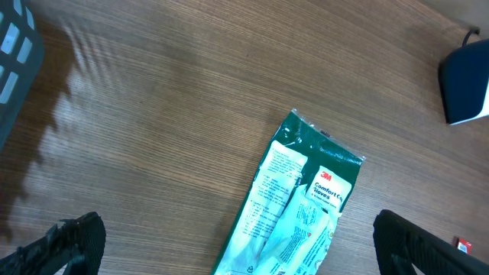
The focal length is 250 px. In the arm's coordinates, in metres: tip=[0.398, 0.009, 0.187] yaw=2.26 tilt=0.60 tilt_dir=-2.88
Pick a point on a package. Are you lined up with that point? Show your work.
Package: pixel (308, 168)
Going straight down, the gripper lands at: (196, 180)
Error right in the image: about 0.137 m
Error up in the image: about 0.014 m
Image right, in the arm's axes = (cos(yaw), sin(yaw)) = (cos(2.26), sin(2.26)) = (-0.636, 0.772)
Image up, in the arm's axes = (-sin(yaw), cos(yaw)) = (-0.772, -0.636)
Move = error right * image right + error up * image up = 0.137 * (-0.636, 0.772) + 0.014 * (-0.772, -0.636) = (-0.098, 0.097) m
Goal = tip + move = (0.398, 0.009) + (-0.098, 0.097) = (0.300, 0.106) m
Length of the move = sqrt((-0.098)^2 + 0.097^2) = 0.138 m
Lined up (within 0.02 m)? 0.138 >= 0.02, so no
